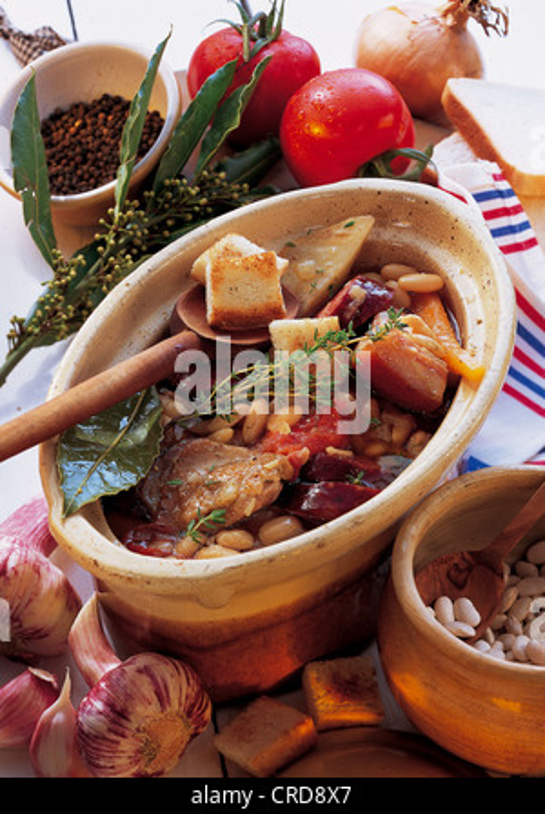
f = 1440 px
Width of the red tomato near (342, 126) greater than 20 centimetres? Answer in JSON. Answer: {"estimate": false}
Width of the piece of meat near (211, 482) greater than 6 centimetres? Answer in JSON. Answer: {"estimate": false}
Width of the thyme sprig near (291, 373) greater than 5 centimetres? Answer in JSON. Answer: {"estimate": false}
How long is the thyme sprig near (291, 373) physically? Answer in cm. Answer in JSON. Answer: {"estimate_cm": 10.3}
Figure out the length of the piece of meat near (211, 482). Answer in cm. Answer in JSON. Answer: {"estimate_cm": 6.4}
Please compare the red tomato near (342, 126) and the piece of meat near (211, 482) and say which is nearer to the camera. Answer in JSON. Answer: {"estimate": "piece of meat"}
Guess how far the thyme sprig near (291, 373) is from the lens. Answer in cm. Answer in JSON. Answer: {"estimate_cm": 60.6}
